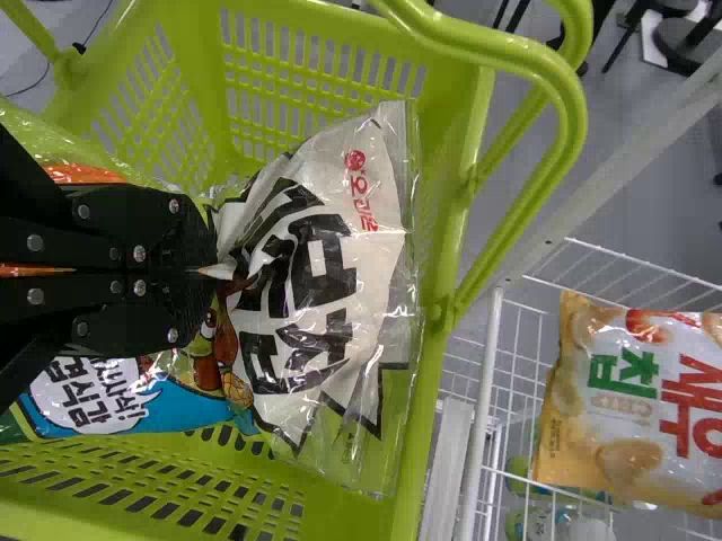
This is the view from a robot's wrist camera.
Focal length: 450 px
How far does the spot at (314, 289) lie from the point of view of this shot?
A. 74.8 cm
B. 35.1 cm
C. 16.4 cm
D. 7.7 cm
C.
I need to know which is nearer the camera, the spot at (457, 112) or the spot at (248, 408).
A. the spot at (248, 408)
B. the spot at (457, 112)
A.
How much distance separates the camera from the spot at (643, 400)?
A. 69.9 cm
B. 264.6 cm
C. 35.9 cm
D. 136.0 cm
C.
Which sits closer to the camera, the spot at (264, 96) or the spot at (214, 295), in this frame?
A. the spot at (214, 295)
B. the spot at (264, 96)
A.
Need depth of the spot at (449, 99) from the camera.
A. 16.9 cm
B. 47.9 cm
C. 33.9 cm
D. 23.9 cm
C.
